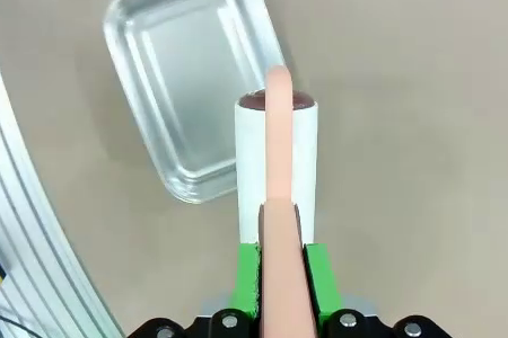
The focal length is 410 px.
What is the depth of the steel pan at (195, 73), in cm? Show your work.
Physical size ~ 13.2 cm
Opposite edges: (131, 109), (281, 53)
Size in the image = sqrt((281 - 131)**2 + (109 - 53)**2) = 160 px
Depth = focal length * physical size / size in the image = 410 * 13.2 / 160 = 33.8 cm
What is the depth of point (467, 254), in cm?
50.0
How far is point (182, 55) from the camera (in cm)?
35.9
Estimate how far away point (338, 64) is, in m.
0.401
